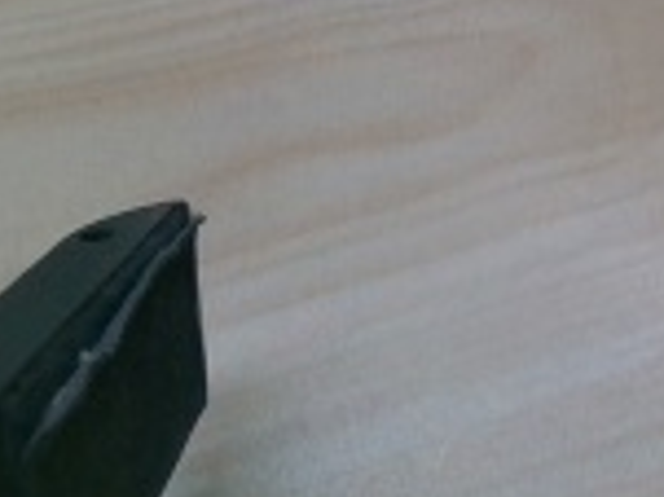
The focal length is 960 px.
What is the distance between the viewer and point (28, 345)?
0.073 meters

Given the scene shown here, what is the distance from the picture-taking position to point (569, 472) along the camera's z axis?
0.385 ft

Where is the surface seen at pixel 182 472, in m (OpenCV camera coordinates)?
(-0.017, 0.026, 0.119)

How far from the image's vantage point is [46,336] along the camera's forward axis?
0.074 metres

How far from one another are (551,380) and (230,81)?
0.064 metres

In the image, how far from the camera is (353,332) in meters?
0.126

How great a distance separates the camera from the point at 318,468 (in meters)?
0.119

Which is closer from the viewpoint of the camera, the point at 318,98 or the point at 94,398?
the point at 94,398

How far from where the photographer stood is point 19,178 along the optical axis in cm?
13.7

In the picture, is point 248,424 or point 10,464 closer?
point 10,464

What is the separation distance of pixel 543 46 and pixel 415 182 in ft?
0.107

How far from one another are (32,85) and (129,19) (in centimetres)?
1.7

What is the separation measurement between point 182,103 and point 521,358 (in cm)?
6.1

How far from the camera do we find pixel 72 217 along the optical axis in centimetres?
13.5

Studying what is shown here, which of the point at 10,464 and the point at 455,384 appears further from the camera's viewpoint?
the point at 455,384

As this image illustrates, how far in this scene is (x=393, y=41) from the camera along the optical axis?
14.7cm

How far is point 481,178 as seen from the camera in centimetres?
13.6

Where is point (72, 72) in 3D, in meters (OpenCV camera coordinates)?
(-0.037, -0.026, 0.145)

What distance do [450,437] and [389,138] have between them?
4.5 cm

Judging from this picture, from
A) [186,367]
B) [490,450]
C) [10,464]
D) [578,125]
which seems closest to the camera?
[10,464]

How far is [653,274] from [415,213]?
1.35 inches

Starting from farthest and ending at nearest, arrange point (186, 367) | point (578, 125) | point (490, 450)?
1. point (578, 125)
2. point (490, 450)
3. point (186, 367)

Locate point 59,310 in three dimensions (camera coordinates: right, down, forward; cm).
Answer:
(-2.1, 0.5, 7.8)
